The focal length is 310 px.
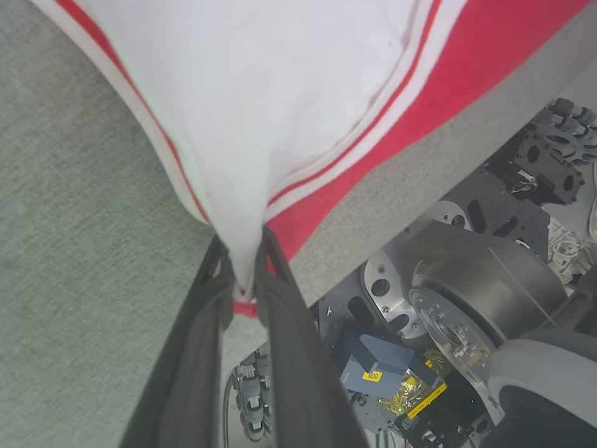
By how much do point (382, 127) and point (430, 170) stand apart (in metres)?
0.054

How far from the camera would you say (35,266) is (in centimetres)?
9.7

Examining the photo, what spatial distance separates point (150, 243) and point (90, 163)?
3.6 centimetres

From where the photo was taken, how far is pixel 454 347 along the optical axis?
40.4 centimetres

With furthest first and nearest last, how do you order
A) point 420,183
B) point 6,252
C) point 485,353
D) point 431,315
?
point 431,315 → point 485,353 → point 420,183 → point 6,252

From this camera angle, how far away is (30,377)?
0.362 ft

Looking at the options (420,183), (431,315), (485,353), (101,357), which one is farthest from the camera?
(431,315)

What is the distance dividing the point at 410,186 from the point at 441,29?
7.3cm

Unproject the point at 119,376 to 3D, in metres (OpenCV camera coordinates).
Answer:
(-0.079, 0.068, 0.127)

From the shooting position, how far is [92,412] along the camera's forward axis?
128 millimetres

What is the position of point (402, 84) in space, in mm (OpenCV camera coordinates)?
(43, -58, 129)

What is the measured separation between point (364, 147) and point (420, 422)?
508 millimetres

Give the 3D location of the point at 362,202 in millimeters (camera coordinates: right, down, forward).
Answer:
(33, -11, 163)

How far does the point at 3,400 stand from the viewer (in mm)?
109

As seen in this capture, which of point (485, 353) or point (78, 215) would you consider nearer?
point (78, 215)

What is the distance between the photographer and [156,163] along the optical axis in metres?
0.102

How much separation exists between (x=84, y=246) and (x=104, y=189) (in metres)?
0.023

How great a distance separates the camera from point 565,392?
0.194 metres

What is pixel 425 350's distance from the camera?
1.486ft

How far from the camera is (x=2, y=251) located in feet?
0.301

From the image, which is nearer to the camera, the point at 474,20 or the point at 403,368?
the point at 474,20

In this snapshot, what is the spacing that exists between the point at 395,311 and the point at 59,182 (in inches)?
17.67

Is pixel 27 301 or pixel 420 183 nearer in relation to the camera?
pixel 27 301
